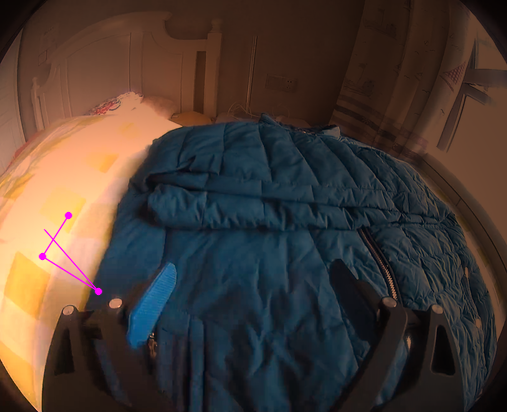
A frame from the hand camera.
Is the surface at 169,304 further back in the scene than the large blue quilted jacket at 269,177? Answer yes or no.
no

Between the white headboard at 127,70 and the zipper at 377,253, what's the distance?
approx. 51.1 inches

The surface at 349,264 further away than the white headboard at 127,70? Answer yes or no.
no

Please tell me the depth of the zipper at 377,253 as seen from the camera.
approx. 6.7 inches

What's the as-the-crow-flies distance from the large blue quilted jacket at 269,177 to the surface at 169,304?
approx. 5.8 inches

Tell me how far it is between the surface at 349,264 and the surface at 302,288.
approx. 2.2 inches

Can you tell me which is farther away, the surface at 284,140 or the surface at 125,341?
the surface at 284,140

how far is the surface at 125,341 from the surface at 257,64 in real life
approx. 45.3 inches

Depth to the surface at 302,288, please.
approx. 5.3 inches

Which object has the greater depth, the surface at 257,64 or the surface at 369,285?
the surface at 257,64

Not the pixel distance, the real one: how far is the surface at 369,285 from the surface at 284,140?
approx. 8.7 inches

